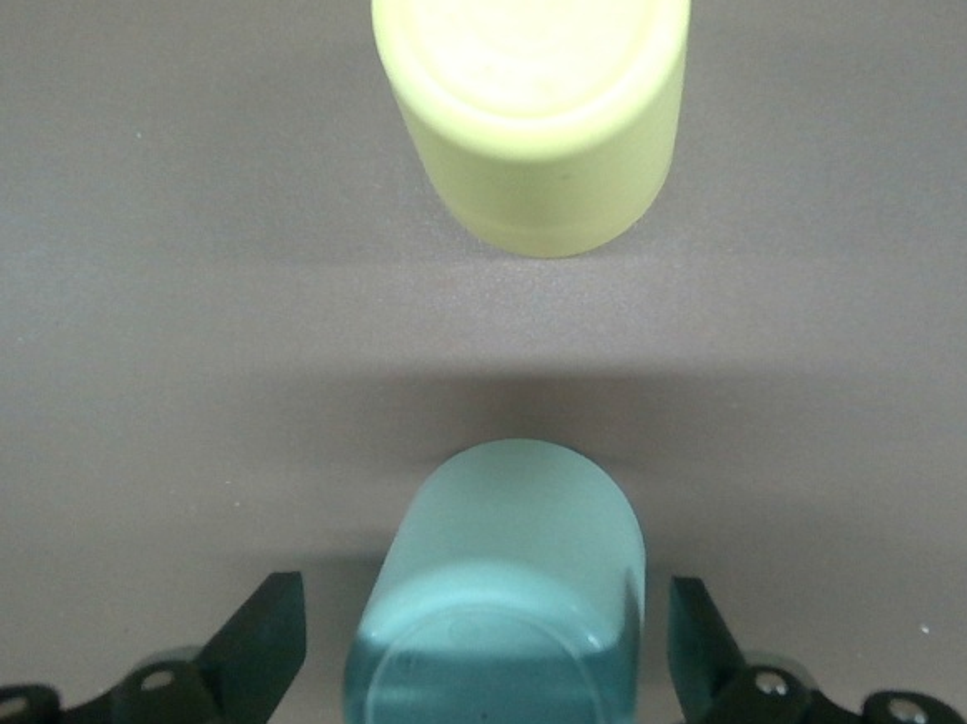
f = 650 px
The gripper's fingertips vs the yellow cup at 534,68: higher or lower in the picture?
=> The gripper's fingertips are lower in the picture.
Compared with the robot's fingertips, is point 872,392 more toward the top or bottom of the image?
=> Point 872,392 is closer to the top edge than the robot's fingertips.
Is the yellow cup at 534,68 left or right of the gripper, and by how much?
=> Something like 10 millimetres right.
